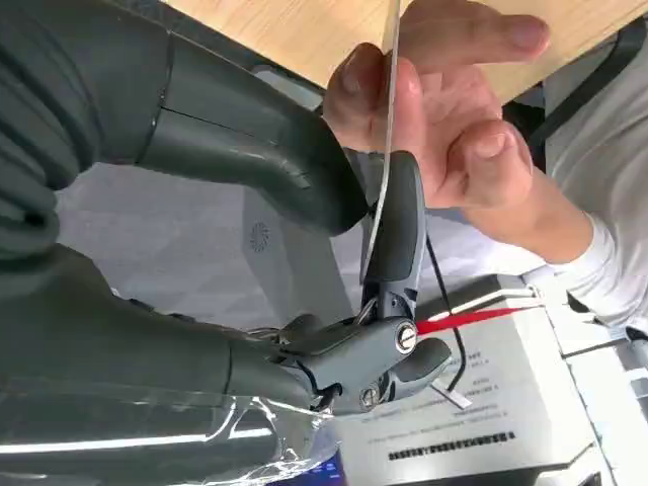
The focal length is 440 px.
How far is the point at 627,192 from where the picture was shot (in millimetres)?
657

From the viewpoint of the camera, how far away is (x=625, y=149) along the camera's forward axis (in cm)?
67.3

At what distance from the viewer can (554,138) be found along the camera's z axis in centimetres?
82.6

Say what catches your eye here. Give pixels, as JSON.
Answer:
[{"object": "thin card", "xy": [390, 117]}]

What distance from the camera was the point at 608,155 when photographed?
2.288ft

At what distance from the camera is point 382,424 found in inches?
231.19

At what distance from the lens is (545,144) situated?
852 mm

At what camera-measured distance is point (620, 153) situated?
678 millimetres
